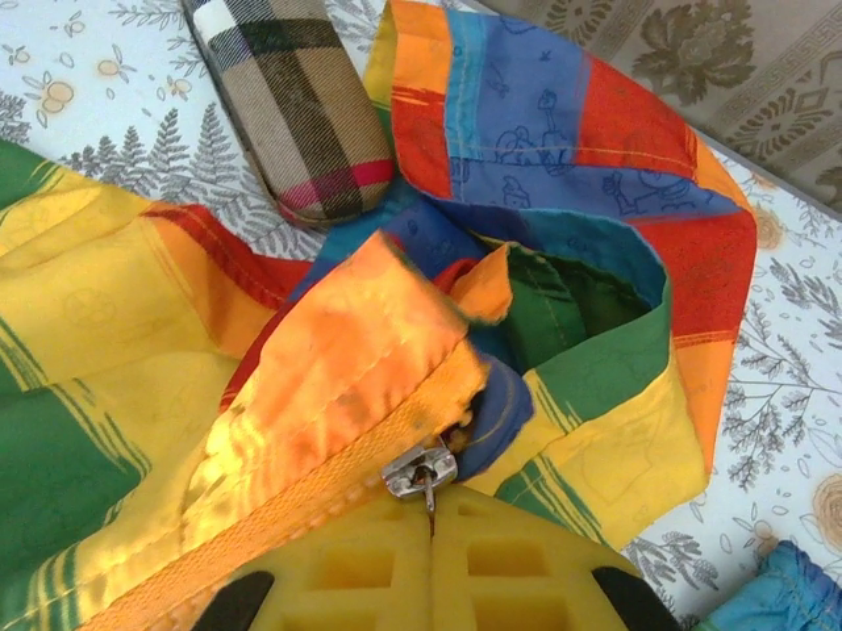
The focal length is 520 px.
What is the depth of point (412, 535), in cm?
7.1
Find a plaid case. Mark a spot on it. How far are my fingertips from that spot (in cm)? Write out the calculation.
Where the fingertips would meet: pixel (431, 510), depth: about 9.3 cm
Plaid case: pixel (303, 115), depth: about 21.6 cm
Forward = object depth - fingertip depth = 21.6 - 9.3 = 12.3 cm
Right of the fingertips: about -5.3 cm
Down from the fingertips: about -12.0 cm
Straight-line distance = sqrt(forward^2 + right^2 + down^2) = sqrt(12.3^2 + (-5.3)^2 + (-12.0)^2) = 18.0 cm
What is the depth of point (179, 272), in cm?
18.5
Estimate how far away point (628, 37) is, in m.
0.305
